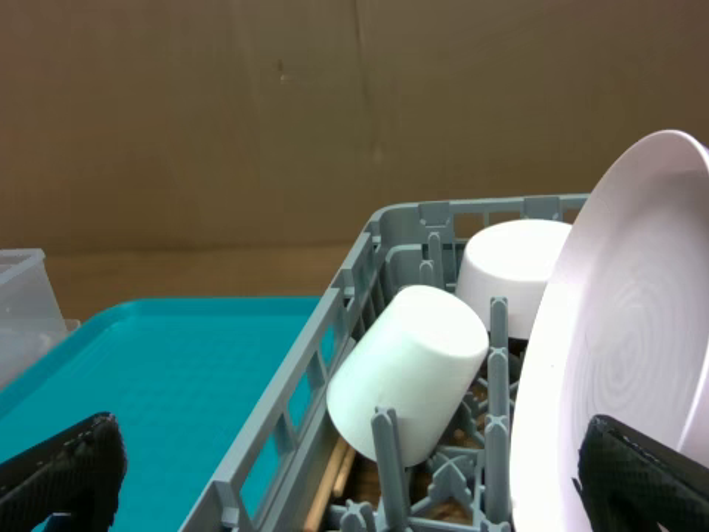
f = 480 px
I want to know how far the spot at (466,113) is from the camera.
a) 0.552 metres b) 0.277 metres c) 0.778 metres d) 0.391 metres
Answer:
a
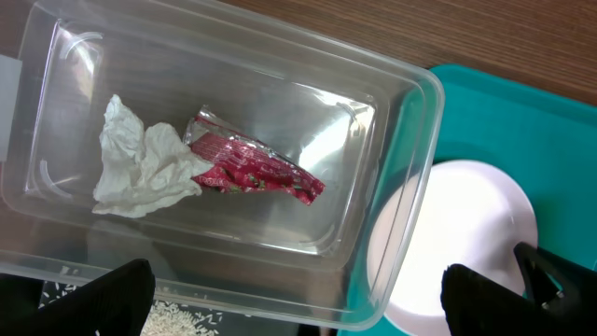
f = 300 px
I want to know how far the spot at (316,44) is from the camera.
a) 0.053 metres b) 0.101 metres c) 0.363 metres d) 0.192 metres
Answer:
d
